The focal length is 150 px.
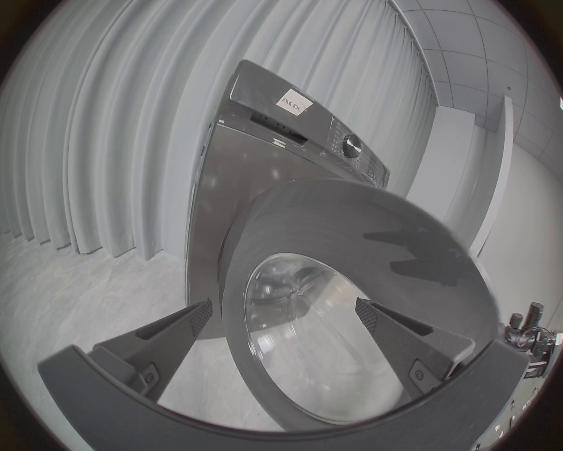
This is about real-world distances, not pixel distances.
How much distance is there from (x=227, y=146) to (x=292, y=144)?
0.122 metres

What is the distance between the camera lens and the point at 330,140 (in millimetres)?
300

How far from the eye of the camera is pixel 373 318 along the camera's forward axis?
7.0 cm

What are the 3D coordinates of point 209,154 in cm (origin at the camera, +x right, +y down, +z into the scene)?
(-11.7, -11.5, 22.0)

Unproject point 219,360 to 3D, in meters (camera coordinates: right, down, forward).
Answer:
(-0.234, 0.516, 0.440)

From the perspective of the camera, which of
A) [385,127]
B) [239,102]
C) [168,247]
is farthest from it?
[385,127]

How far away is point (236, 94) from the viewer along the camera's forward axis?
0.183 m

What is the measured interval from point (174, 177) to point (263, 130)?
24.47 inches

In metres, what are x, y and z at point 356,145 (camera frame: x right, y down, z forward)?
(0.185, -0.198, 0.329)

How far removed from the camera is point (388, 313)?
0.207ft

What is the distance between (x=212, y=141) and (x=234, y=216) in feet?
0.471

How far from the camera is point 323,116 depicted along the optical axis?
0.271 metres

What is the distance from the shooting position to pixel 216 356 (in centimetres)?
44.9

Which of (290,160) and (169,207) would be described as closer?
(290,160)

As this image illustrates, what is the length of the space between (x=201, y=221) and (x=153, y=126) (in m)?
0.573

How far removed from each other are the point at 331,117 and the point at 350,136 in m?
0.068

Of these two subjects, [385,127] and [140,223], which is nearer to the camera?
[140,223]

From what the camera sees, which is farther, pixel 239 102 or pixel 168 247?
pixel 168 247

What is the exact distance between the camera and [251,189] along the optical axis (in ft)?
0.934

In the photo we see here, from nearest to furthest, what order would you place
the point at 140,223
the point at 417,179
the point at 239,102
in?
the point at 239,102 → the point at 140,223 → the point at 417,179

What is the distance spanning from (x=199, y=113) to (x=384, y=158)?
62.31 inches

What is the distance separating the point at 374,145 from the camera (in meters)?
1.122

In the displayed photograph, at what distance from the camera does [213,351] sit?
18.25 inches
